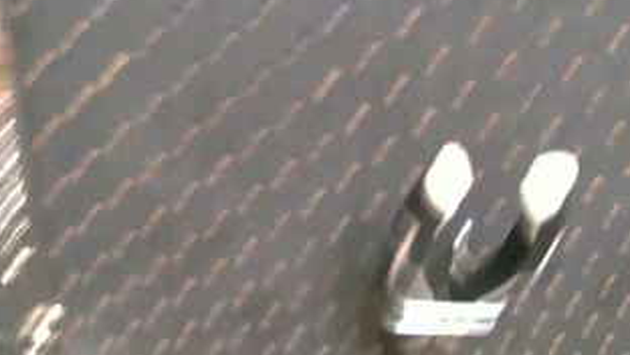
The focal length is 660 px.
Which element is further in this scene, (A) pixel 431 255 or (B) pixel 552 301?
(B) pixel 552 301

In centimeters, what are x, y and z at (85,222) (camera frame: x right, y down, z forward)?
(-9.5, 1.9, 26.7)

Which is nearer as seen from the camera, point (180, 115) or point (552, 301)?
point (180, 115)

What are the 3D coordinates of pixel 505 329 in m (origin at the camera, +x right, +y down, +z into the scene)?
(0.090, 0.072, 0.314)

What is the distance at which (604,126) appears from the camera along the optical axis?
0.26 metres

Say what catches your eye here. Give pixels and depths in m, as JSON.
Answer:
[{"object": "bare double-prong hook", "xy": [447, 315], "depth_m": 0.264}]

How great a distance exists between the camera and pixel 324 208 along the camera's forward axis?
27.1cm

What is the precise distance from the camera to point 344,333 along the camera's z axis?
1.019 ft

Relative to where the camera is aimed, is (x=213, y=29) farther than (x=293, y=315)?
No

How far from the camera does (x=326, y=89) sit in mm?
242

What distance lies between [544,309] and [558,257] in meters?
0.03

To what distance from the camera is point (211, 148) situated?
25.2 cm

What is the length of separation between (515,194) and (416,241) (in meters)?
0.07

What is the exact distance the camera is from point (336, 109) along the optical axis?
24.7 centimetres

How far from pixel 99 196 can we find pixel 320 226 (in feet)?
0.30

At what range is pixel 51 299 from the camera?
28.7cm

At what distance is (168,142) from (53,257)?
7.8 cm

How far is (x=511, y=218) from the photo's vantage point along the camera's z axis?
277 millimetres
